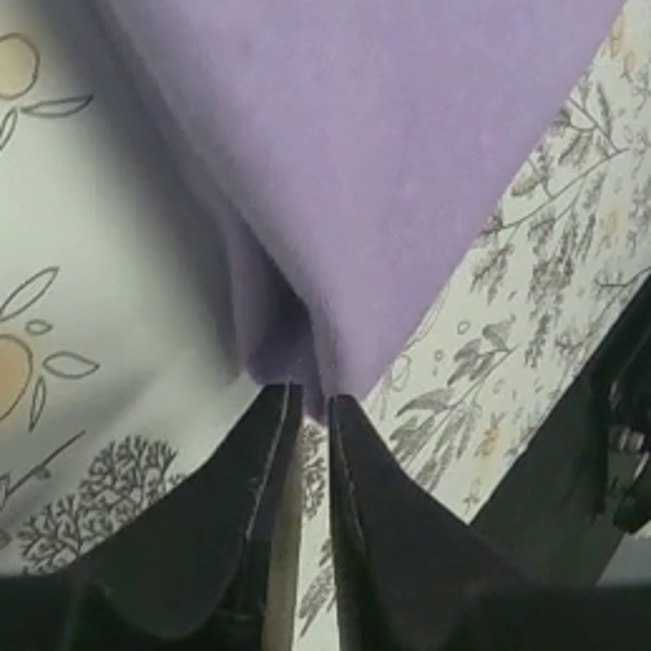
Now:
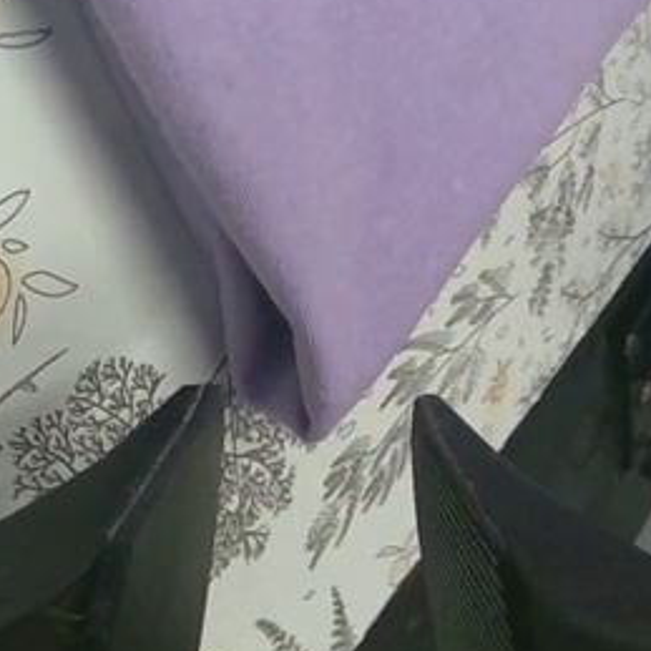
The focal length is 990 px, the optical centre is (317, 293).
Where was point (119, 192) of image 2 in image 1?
[147, 265]
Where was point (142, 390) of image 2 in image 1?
[154, 469]
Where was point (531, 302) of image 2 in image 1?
[527, 355]
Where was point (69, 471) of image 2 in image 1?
[74, 556]
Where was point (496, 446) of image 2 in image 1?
[483, 498]
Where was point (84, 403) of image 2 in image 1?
[96, 486]
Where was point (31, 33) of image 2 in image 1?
[73, 101]
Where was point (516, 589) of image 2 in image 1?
on the gripper
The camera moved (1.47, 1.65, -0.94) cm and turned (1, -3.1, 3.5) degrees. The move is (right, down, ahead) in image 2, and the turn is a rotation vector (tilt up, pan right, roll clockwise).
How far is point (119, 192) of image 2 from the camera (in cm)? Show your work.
In image 1: (147, 265)
Lens distortion: small
Without the rotation = (147, 265) rotated by (-1, 3.1, -3.5) degrees = (201, 291)
Disparity in y = 291 - 192 = 99 px
Pixels from centre = 291 - 293 = -2 px
Depth = (focal length * move down - pixels from centre * move ahead) / disparity = (990 * 1.65 - (-2) * (-0.94)) / 99 = (1633.5 - 1.88) / 99 = 1631.62 / 99 = 16.5 cm
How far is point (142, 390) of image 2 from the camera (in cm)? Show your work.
In image 1: (154, 469)
Lens distortion: small
Without the rotation = (154, 469) rotated by (-1, 3.1, -3.5) degrees = (220, 494)
Disparity in y = 494 - 390 = 104 px
Pixels from centre = 494 - 293 = 201 px
Depth = (focal length * move down - pixels from centre * move ahead) / disparity = (990 * 1.65 - 201 * (-0.94)) / 104 = (1633.5 - (-188.94)) / 104 = 1822.44 / 104 = 17.5 cm
